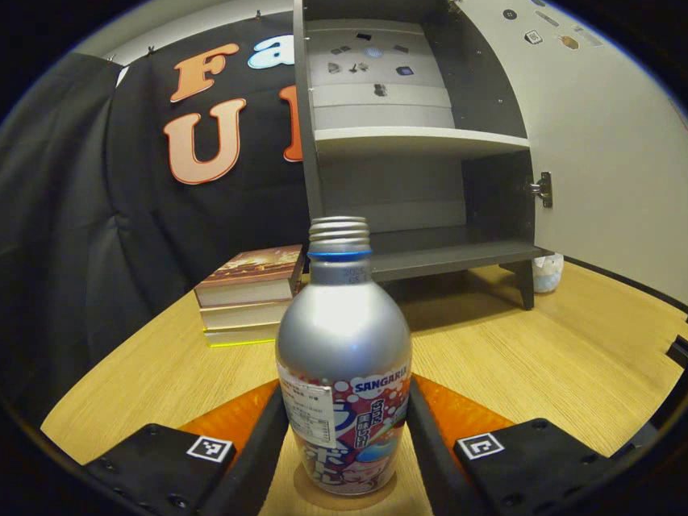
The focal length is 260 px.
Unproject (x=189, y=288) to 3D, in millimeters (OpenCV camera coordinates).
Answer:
(-594, 127, 874)

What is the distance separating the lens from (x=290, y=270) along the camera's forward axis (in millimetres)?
433

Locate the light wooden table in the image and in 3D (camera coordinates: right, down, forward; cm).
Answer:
[556, 358], at (30.1, 15.9, 24.9)

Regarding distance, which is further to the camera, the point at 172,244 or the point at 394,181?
the point at 172,244

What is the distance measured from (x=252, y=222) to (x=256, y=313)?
18.13 inches

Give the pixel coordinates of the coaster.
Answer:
(345, 501)

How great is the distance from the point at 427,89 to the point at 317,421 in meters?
0.787

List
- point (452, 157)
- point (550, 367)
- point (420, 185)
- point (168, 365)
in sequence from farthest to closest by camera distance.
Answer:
point (420, 185)
point (452, 157)
point (168, 365)
point (550, 367)

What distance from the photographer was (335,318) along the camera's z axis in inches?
3.86

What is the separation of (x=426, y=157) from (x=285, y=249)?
0.411 meters

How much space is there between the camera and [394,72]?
0.526 metres

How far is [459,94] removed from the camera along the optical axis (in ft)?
1.606

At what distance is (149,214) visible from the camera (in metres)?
0.754

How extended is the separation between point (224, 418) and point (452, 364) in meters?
0.308

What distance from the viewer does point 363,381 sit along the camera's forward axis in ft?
0.295

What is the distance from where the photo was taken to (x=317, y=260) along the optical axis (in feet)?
0.358

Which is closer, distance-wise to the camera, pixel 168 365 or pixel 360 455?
pixel 360 455

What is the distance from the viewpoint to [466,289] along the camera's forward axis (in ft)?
1.731

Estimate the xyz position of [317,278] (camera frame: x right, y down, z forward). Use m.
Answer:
(-0.011, 0.010, 0.109)
